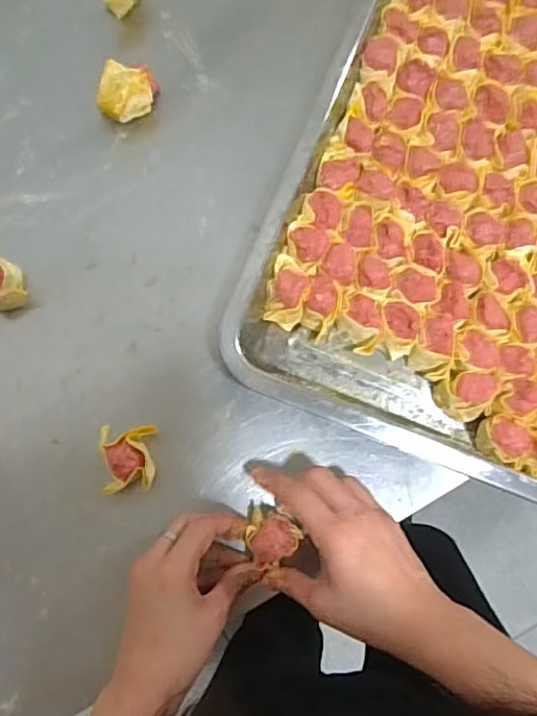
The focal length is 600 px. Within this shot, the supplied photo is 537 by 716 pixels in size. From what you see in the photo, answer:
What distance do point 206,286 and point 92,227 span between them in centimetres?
9.9

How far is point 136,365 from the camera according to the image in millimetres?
452

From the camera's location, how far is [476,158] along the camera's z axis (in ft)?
1.53

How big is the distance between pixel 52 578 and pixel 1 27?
432mm

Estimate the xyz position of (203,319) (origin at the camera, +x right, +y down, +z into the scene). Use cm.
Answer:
(-5.0, -2.8, 46.3)

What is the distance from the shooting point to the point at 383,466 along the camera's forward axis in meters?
0.44

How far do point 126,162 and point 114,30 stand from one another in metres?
0.12

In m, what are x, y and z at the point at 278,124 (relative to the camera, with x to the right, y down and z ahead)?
(0.007, -0.176, 0.492)

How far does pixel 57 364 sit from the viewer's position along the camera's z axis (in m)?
0.45

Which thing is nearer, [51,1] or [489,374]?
[489,374]

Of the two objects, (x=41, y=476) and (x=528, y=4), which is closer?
(x=41, y=476)

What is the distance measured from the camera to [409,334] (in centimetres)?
42.7

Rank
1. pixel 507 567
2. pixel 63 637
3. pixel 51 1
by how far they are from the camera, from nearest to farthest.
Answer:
pixel 63 637, pixel 51 1, pixel 507 567

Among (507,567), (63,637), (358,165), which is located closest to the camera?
(63,637)

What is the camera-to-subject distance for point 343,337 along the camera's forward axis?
45.7cm

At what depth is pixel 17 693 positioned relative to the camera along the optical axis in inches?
15.54

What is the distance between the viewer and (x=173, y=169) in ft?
1.60

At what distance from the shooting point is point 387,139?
1.514ft

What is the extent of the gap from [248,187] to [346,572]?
29.6cm

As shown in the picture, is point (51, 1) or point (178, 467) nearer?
point (178, 467)

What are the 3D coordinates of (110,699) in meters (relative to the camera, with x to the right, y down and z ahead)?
(-0.095, 0.206, 0.334)

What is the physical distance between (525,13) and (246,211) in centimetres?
24.6

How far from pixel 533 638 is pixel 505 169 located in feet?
3.48
